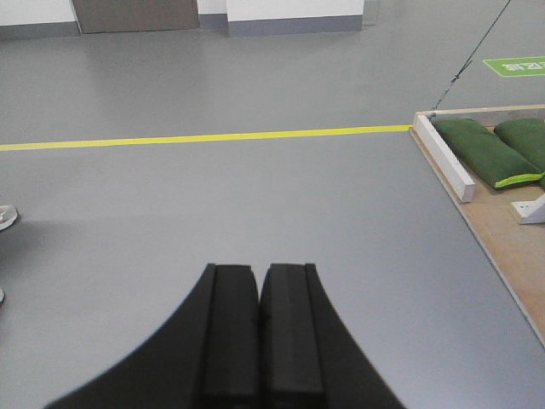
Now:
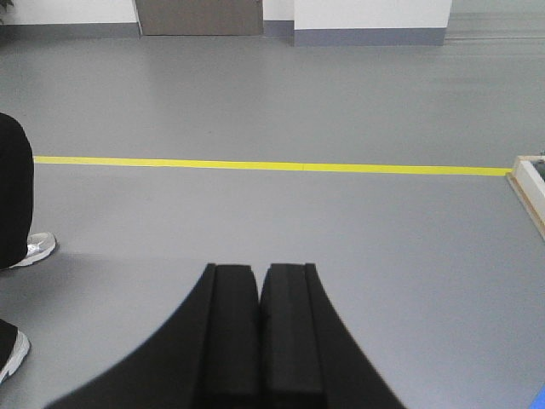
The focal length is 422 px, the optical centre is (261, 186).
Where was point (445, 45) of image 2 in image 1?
[363, 30]
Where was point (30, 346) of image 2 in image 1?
[4, 295]
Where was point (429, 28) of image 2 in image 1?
[348, 15]
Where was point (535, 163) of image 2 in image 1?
[429, 116]
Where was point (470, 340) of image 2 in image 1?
[375, 249]
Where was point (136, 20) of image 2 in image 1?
[74, 19]
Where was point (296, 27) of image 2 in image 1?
[230, 19]
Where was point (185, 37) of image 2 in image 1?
[124, 33]
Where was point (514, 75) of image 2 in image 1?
[420, 51]
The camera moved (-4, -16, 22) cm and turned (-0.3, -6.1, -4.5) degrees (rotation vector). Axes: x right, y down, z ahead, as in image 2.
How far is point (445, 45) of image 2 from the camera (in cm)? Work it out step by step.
Same point in image 1: (363, 30)
Lens distortion: small
Without the rotation = (363, 30) rotated by (0.3, 6.1, 4.5) degrees = (425, 33)
Shift in x = 425 − 445 = -20 px
Pixels from centre = 425 − 261 = 164 px
Depth = (focal length × move right − pixels from centre × move ahead) ÷ shift = (422 × (-4) − 164 × 22) ÷ (-20) = (-1688 − 3608) ÷ (-20) = -5296 ÷ (-20) = 264.8 cm
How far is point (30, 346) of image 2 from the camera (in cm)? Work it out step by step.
Same point in image 1: (4, 295)
Lens distortion: small
Without the rotation = (4, 295) rotated by (0.3, 6.1, 4.5) degrees = (55, 269)
Shift in y = 269 − 346 = -77 px
Pixels from centre = 269 − 186 = 83 px
Depth = (focal length × move down − pixels from centre × move ahead) ÷ shift = (422 × (-16) − 83 × 22) ÷ (-77) = (-6752 − 1826) ÷ (-77) = -8578 ÷ (-77) = 111.4 cm
